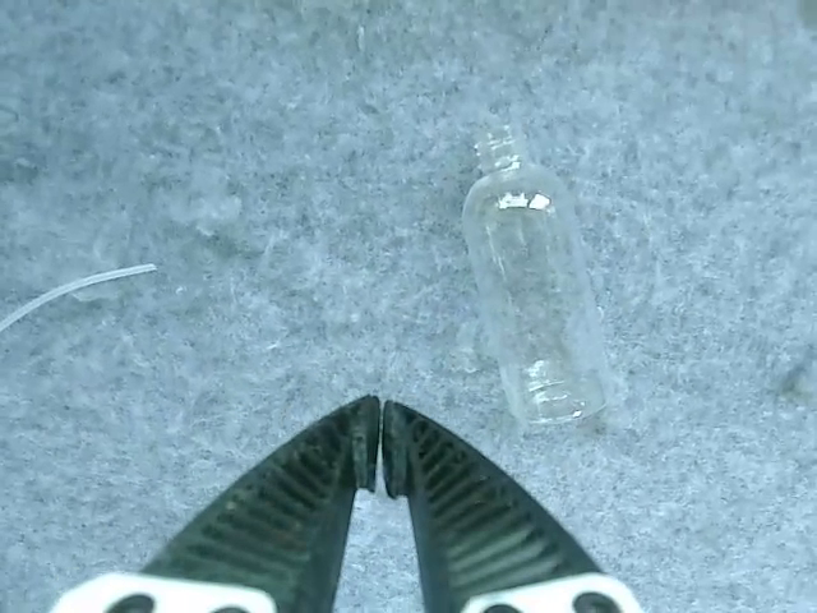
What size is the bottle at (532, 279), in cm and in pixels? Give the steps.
Actual size: about 12.9 cm
Edge pixels: (499, 128), (563, 421)
Size in the image = sqrt((563 - 499)^2 + (421 - 128)^2) = 300 px
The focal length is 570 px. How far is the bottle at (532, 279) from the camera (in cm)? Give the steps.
Depth = focal length * actual size / size in the image = 570 * 12.9 / 300 = 24.5 cm
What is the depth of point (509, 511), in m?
0.094
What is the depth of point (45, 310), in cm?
24.3
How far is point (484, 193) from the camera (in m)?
0.236
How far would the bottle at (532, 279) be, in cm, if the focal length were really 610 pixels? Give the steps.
Depth = focal length * actual size / size in the image = 610 * 12.9 / 300 = 26.2 cm
